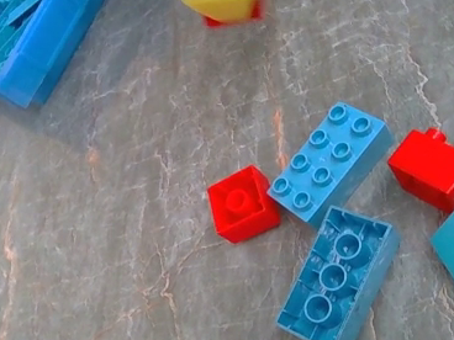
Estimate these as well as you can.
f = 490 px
### Left or right: which way does the red lego at (x=441, y=173) travel to reach the blue cube at (x=347, y=144) in this shot?
Left.

### Is the blue cube at (x=347, y=144) narrow enough to fit between fingers with a 20 mm opening? Reply YES or NO.
NO.

